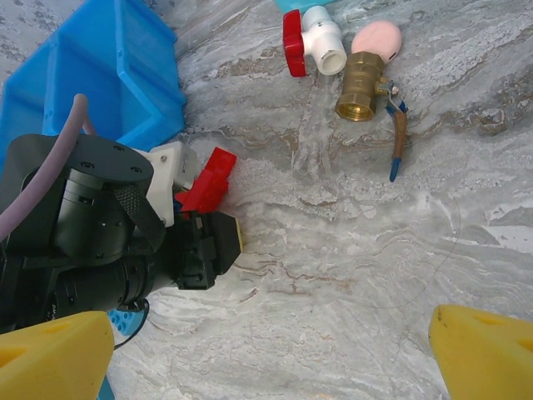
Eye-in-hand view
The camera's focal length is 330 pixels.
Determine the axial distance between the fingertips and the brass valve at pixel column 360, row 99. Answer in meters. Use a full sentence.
In the pointing direction, the distance still to close between the jaws and the brass valve at pixel column 360, row 99 is 0.239 m.
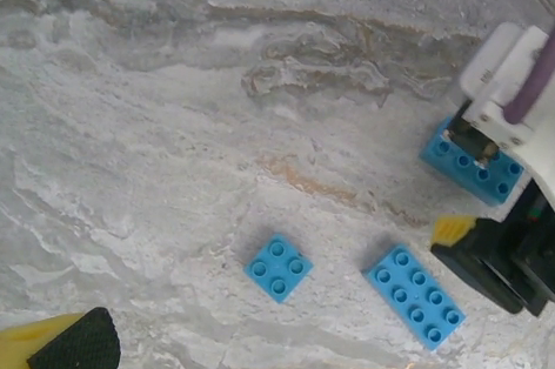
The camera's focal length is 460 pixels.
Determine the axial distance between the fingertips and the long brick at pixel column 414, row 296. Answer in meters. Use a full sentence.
In the pointing direction, the distance still to close between the jaws and the long brick at pixel column 414, row 296 is 0.161 m.
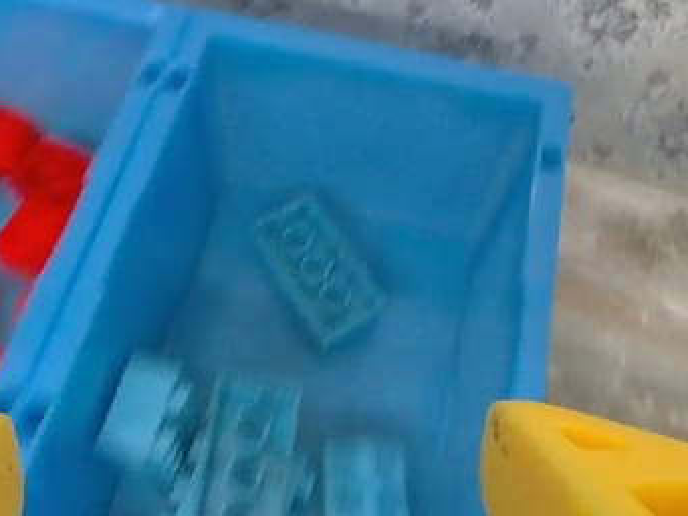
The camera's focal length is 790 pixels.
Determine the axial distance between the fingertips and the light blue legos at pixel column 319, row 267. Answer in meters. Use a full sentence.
In the pointing direction, the distance still to close between the jaws and the light blue legos at pixel column 319, row 267 is 0.244 m.
